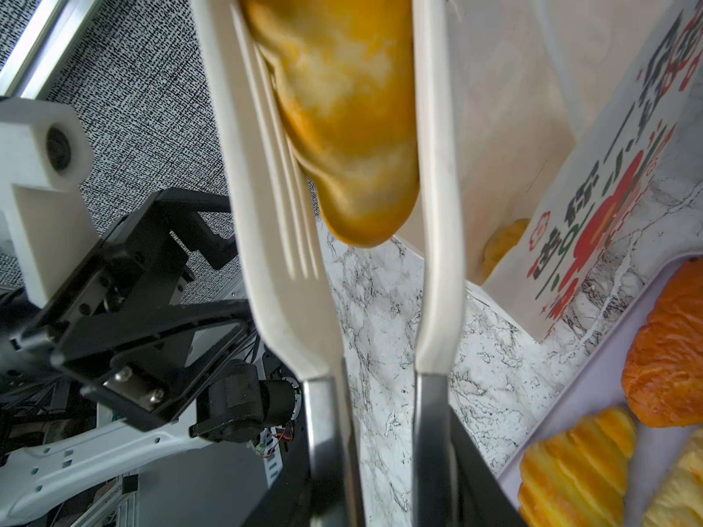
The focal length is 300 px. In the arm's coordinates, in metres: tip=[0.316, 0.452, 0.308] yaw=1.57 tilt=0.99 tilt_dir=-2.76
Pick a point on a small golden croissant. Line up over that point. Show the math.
Small golden croissant: pixel (574, 469)
Where the gripper would land: (513, 401)
Error right in the picture ≈ 0.048 m
Error up in the picture ≈ -0.048 m
Picture right, in the arm's axes = (cos(yaw), sin(yaw)) = (cos(1.57), sin(1.57)) = (0.001, 1.000)
Picture up, in the arm's axes = (-sin(yaw), cos(yaw)) = (-1.000, 0.001)
Move = error right × picture right + error up × picture up = 0.048 × (0.001, 1.000) + (-0.048) × (-1.000, 0.001) = (0.048, 0.048) m
Goal = tip + move = (0.316, 0.452) + (0.048, 0.048) = (0.364, 0.500) m
Length of the move = √(0.048² + 0.048²) = 0.068 m
Lined up to begin with (within 0.02 m)? 0.068 ≥ 0.02, so no
